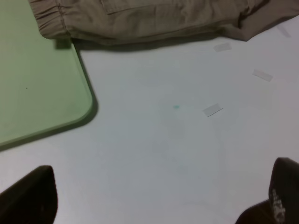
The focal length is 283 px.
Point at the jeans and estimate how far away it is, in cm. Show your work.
Pixel: (140, 18)
Edges: (37, 22), (280, 22)
Size in pixels = 280 - 37 = 243 px
Actual size ≈ 41.2 cm
Depth = focal length × actual size / size in pixels = 283 × 41.2 / 243 = 48.0 cm
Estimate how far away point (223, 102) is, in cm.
41.9
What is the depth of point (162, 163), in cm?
36.5
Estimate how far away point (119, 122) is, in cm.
39.6
